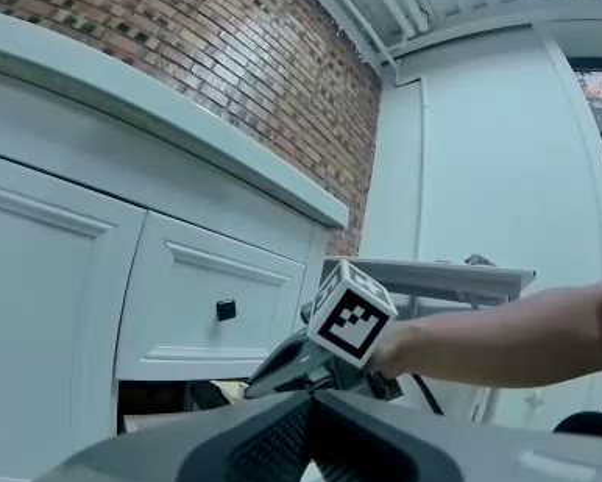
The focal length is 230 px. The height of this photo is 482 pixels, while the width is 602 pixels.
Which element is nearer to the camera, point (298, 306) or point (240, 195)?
point (240, 195)

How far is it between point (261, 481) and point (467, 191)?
1.340 m

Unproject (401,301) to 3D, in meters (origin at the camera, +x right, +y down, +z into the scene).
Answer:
(0.490, 0.289, 1.064)

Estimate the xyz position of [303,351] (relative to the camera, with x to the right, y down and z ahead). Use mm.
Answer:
(3, 120, 237)

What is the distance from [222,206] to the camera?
342mm

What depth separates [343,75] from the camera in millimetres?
1290

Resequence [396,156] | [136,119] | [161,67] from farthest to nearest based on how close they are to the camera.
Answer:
1. [396,156]
2. [161,67]
3. [136,119]

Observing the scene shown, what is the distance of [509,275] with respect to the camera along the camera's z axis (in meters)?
0.442

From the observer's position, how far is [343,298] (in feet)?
0.677

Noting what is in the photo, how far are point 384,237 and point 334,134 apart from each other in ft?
2.022

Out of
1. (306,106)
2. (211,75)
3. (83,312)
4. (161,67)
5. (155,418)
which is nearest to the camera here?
(83,312)

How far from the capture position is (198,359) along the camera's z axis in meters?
0.311

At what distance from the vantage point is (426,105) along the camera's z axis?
1315 mm

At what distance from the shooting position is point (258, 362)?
384mm

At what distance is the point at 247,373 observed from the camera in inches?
14.43

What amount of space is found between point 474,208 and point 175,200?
123.0 centimetres

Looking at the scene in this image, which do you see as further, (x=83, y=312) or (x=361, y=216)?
(x=361, y=216)

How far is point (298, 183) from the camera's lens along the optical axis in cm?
39.8

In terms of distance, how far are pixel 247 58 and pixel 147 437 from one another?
3.818 feet

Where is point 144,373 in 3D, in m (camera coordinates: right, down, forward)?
(-0.216, 0.176, 0.255)

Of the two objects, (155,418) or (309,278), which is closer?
(155,418)

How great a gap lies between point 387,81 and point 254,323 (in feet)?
6.408

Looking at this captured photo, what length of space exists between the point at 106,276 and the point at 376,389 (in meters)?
0.344
